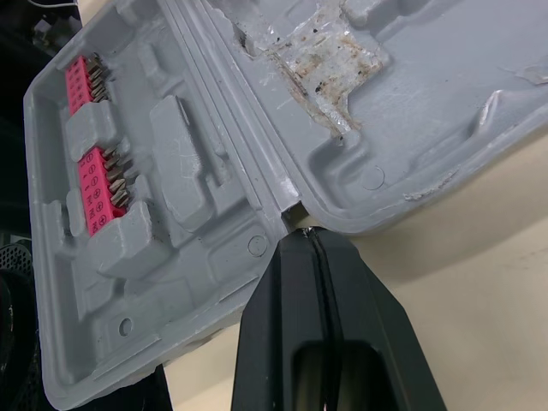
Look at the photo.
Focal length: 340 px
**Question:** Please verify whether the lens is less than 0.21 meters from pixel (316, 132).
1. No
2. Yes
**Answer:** 2. Yes

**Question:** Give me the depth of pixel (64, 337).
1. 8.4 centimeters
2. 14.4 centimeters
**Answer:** 2. 14.4 centimeters

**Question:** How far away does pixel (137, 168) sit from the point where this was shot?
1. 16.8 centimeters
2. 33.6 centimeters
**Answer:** 1. 16.8 centimeters

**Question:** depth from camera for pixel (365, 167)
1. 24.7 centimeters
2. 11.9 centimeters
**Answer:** 2. 11.9 centimeters

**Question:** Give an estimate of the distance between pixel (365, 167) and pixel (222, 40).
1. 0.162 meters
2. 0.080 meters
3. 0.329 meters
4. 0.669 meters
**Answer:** 2. 0.080 meters

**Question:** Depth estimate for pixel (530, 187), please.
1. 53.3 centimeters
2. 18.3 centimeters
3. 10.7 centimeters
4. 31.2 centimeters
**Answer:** 3. 10.7 centimeters

